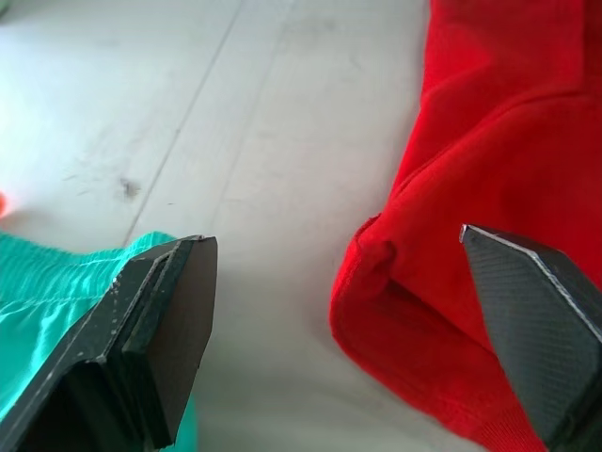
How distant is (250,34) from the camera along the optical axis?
0.790 ft

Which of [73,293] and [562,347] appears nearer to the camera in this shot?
[562,347]

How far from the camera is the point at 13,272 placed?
130 millimetres

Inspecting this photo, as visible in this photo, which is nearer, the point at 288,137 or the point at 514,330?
the point at 514,330

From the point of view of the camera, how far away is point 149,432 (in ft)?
0.208

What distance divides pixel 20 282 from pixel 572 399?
0.161m

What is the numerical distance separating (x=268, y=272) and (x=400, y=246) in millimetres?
58

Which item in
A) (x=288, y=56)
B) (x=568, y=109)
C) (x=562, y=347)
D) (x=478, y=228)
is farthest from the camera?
(x=288, y=56)

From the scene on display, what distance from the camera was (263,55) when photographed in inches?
8.96

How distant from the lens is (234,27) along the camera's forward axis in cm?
24.7

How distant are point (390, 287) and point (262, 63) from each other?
168mm

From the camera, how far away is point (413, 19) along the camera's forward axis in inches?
8.72

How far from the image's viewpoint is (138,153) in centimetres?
20.0

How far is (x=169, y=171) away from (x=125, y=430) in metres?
0.147

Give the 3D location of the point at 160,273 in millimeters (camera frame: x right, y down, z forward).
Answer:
(-27, 9, 69)

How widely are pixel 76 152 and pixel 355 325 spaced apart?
0.186m

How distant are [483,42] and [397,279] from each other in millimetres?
142

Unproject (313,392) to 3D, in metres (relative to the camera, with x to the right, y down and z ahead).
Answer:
(0.004, 0.054, 0.120)

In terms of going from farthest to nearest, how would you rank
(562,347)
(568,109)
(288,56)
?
(288,56) > (568,109) > (562,347)

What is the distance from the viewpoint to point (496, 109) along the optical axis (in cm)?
14.5

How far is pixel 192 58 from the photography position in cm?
23.7

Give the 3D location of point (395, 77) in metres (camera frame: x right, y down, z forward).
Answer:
(0.051, -0.079, 0.198)

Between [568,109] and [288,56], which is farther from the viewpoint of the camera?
[288,56]
